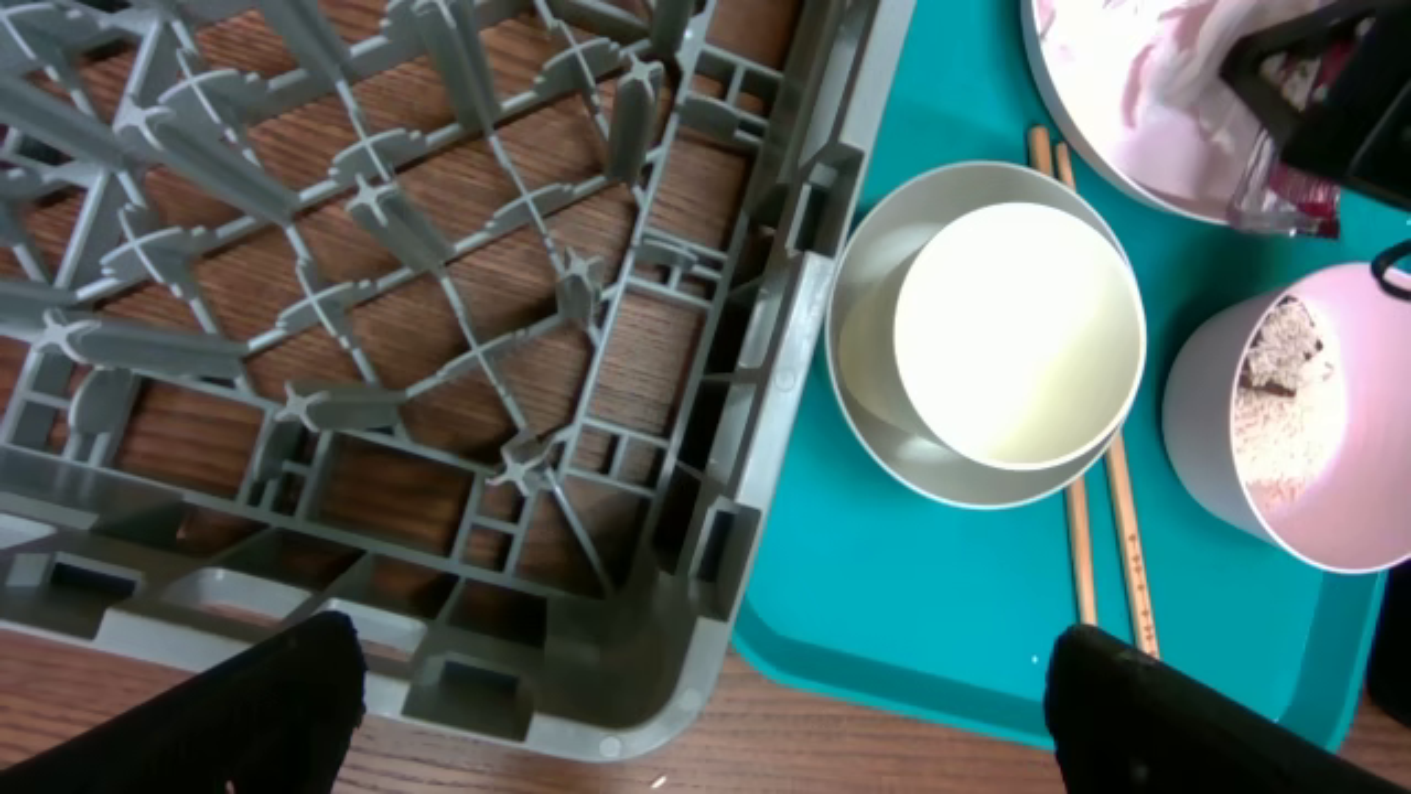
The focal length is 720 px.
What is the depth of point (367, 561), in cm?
23.1
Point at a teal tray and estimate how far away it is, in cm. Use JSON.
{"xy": [909, 598], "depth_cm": 29.1}
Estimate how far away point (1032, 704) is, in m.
0.30
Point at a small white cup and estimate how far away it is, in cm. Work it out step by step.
Location: (993, 340)
Opposite edges: (889, 274), (1134, 396)
Size in pixels = √((1134 - 889)² + (396 - 274)²) = 274 px
True size ≈ 8.0 cm
Depth = focal length × true size / size in pixels = 720 × 8.0 / 274 = 21.0 cm
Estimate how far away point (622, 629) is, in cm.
22.8
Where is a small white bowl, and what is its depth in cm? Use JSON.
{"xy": [957, 188], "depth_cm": 24.5}
